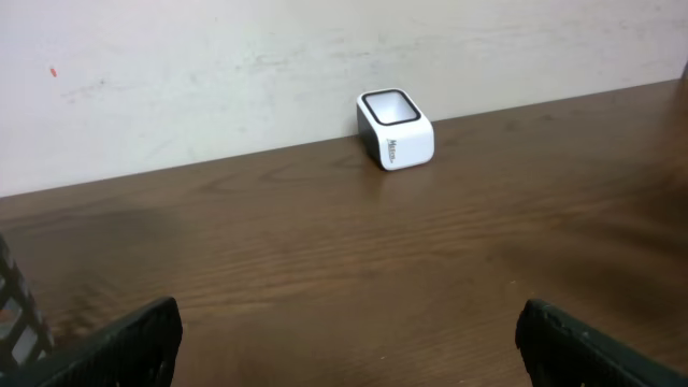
Input: Hey, is the hand aimed at the white barcode scanner at [395, 128] to within about 1.9 inches?
(1) Yes
(2) No
Output: 2
Input: How far does the hand need to go straight ahead to be even with the white barcode scanner at [395, 128]?
(1) 16.3 inches
(2) 32.7 inches
Output: 1
